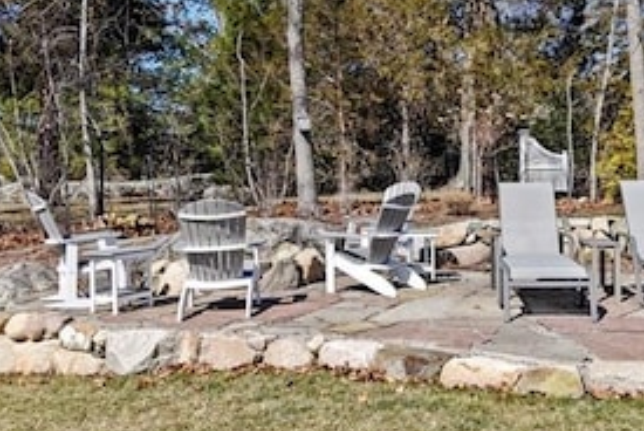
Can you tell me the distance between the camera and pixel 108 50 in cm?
1935

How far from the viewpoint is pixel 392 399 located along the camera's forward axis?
178 inches

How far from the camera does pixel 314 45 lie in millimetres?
14321

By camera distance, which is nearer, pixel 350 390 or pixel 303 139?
pixel 350 390

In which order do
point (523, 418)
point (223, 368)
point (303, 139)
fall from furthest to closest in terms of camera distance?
point (303, 139)
point (223, 368)
point (523, 418)

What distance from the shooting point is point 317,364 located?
516 centimetres

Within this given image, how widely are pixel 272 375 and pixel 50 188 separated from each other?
299 inches

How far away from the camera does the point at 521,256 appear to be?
6.18m

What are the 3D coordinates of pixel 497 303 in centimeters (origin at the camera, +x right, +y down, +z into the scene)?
(131, 65, 616)

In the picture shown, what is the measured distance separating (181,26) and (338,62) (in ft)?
24.1

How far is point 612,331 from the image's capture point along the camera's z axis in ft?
16.8

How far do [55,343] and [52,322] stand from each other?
17 cm

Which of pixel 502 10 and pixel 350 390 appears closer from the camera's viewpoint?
pixel 350 390

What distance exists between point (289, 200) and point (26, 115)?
4972 millimetres

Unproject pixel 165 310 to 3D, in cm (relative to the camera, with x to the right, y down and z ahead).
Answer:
(-112, 68, 631)

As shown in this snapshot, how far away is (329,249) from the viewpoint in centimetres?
684

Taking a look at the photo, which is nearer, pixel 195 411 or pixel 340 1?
pixel 195 411

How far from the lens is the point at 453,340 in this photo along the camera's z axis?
5.02m

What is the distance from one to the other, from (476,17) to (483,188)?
2.77m

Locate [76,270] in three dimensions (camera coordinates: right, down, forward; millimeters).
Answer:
(-1790, 398, 6451)

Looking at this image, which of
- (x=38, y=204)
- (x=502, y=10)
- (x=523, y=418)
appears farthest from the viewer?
(x=502, y=10)

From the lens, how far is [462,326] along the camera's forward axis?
5409 millimetres

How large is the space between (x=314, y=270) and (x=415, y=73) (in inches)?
251
